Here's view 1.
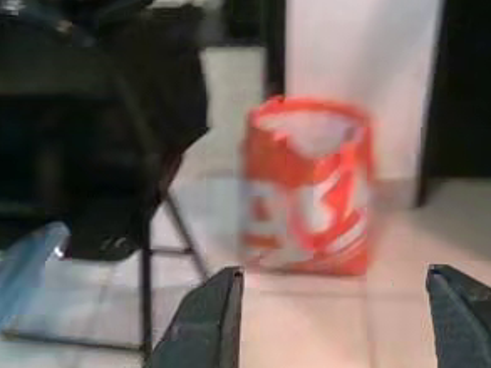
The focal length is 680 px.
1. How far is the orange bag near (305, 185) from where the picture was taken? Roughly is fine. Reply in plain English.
The estimated depth of the orange bag near (305, 185) from the camera is 124 centimeters.
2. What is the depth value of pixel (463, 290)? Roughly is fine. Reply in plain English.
From the viewpoint of this photo, pixel (463, 290) is 9 centimeters away.
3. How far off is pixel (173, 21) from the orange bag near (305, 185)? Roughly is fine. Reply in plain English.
The distance from the orange bag near (305, 185) to pixel (173, 21) is 41 centimeters.
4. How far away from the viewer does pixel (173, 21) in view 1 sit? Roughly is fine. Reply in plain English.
The camera sees pixel (173, 21) in view 1 at a depth of 99 centimeters.
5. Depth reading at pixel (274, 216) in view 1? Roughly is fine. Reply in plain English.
Pixel (274, 216) in view 1 is at a depth of 131 centimeters.
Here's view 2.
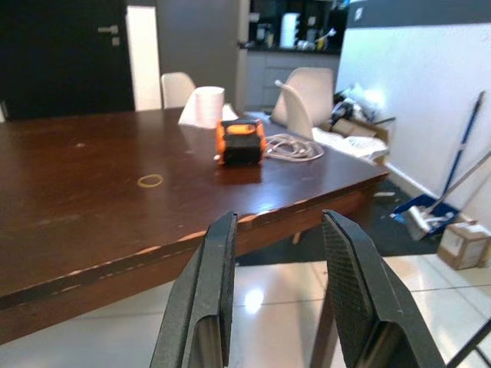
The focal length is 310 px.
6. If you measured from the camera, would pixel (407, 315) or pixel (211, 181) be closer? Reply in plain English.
Comparing how far pixel (407, 315) and pixel (211, 181) are from the camera, the nearer is pixel (407, 315).
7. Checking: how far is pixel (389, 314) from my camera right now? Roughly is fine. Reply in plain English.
The camera is separated from pixel (389, 314) by 7 centimeters.
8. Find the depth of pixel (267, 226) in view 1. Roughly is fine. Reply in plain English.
In camera coordinates, pixel (267, 226) in view 1 has a depth of 133 centimeters.
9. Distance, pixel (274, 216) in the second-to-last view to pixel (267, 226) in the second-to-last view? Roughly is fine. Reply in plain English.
The Euclidean distance from pixel (274, 216) in the second-to-last view to pixel (267, 226) in the second-to-last view measures 3 centimeters.
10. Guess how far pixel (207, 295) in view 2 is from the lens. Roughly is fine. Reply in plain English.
From where the picture was taken, pixel (207, 295) in view 2 is about 7 centimeters away.
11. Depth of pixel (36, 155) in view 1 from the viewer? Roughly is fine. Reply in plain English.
The distance between the lens and pixel (36, 155) in view 1 is 94 centimeters.
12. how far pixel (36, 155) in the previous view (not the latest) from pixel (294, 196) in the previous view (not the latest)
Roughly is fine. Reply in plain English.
The 3D distance between pixel (36, 155) in the previous view (not the latest) and pixel (294, 196) in the previous view (not the latest) comes to 50 centimeters.
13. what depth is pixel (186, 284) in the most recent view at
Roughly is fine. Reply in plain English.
The distance from the camera to pixel (186, 284) in the most recent view is 7 centimeters.
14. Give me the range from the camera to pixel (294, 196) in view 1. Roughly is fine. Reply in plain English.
As far as I can tell, pixel (294, 196) in view 1 is 126 centimeters from the camera.
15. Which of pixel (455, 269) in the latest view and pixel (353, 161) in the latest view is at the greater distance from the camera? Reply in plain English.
Measured from the camera, the farther of pixel (455, 269) in the latest view and pixel (353, 161) in the latest view is pixel (455, 269) in the latest view.
